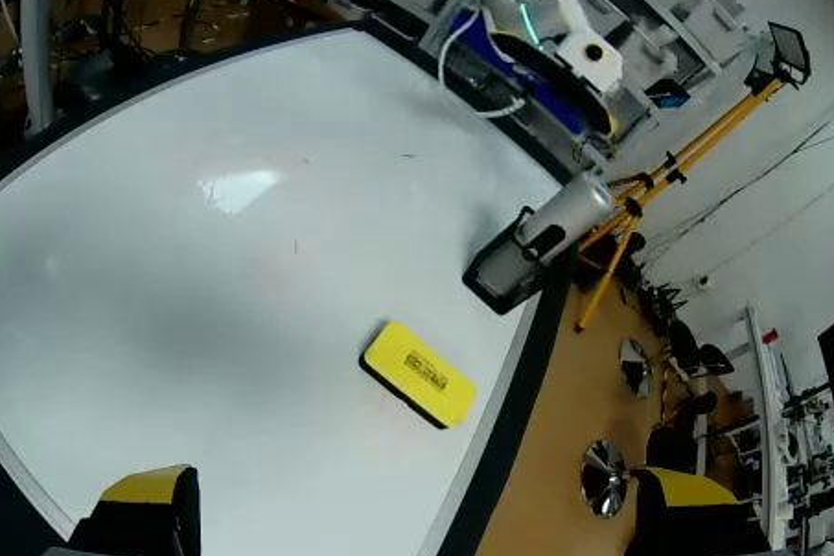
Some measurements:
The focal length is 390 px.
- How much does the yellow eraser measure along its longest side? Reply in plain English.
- The span of the yellow eraser along its longest direction is 112 mm.
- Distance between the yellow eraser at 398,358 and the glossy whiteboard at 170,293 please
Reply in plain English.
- The real-world distance between the yellow eraser at 398,358 and the glossy whiteboard at 170,293 is approximately 214 mm.
